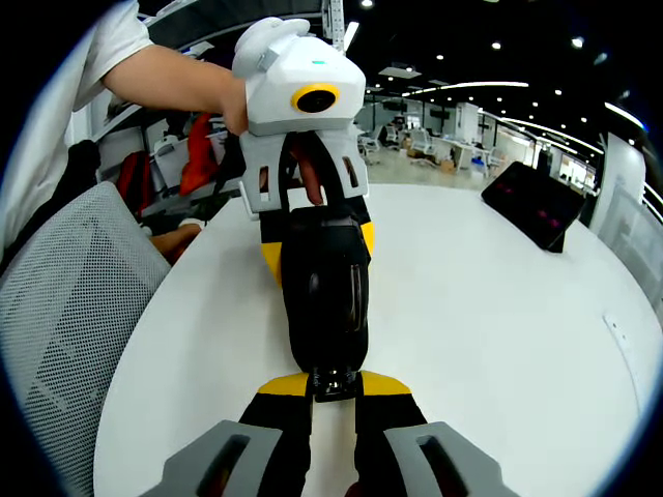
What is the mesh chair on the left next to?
It is right next to the white table.
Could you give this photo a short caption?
A gripper holds a black object over a white table while a person operates a second white handheld device in a bright office.
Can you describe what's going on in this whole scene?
A wide-angle view shows a gripper with black and yellow fingertips closing on a black object above a white table. Across from it, a person's hand holds a white device with a yellow-ringed lens. A mesh chair is on the left, and an open office with a dark ceiling and bright lights stretches out behind.
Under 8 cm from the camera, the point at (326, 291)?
no
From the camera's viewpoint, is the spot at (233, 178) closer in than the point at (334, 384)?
no
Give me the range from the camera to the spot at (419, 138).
~409.7 cm
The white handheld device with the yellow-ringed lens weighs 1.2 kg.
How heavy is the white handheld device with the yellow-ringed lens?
1.2 kg
